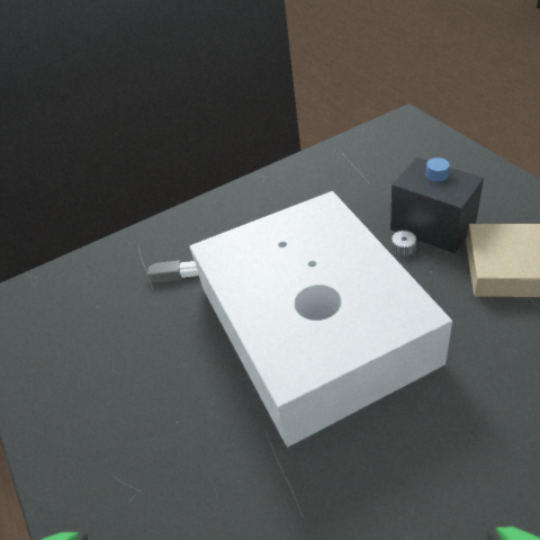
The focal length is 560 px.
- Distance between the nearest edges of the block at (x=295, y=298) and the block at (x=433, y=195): 47 millimetres
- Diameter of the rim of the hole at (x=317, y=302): 34 millimetres
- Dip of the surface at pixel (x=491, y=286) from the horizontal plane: 90 degrees
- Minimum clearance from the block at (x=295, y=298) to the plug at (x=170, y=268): 15 millimetres
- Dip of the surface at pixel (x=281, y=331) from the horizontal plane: 0 degrees
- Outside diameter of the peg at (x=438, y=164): 19 millimetres
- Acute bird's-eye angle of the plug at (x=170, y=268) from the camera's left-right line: 2 degrees
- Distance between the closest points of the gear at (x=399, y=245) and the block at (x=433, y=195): 5 millimetres
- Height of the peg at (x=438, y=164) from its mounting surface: 11 millimetres
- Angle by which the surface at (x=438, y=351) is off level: 90 degrees
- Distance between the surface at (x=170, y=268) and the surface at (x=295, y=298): 143 millimetres
